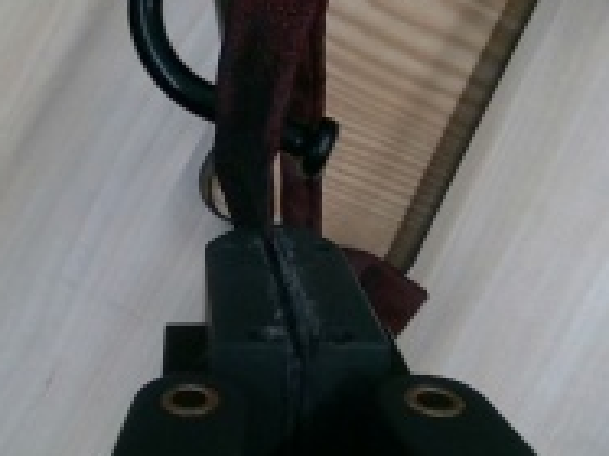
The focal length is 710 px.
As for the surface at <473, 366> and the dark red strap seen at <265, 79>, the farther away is the surface at <473, 366>.
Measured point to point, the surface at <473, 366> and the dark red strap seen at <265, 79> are 23.8 centimeters apart.
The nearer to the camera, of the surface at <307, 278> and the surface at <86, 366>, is the surface at <307, 278>.
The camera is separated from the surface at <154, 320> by 32.6 centimeters.
